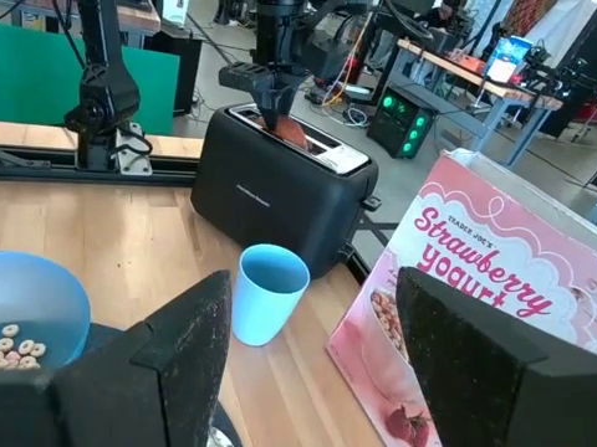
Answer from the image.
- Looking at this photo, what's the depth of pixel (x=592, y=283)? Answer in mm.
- 279 millimetres
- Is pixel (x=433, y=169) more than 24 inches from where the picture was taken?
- no
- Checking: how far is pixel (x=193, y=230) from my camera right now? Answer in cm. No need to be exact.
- 61 centimetres
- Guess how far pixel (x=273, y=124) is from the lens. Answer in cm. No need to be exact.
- 54 centimetres
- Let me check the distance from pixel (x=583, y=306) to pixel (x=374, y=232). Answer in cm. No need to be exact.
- 211 centimetres
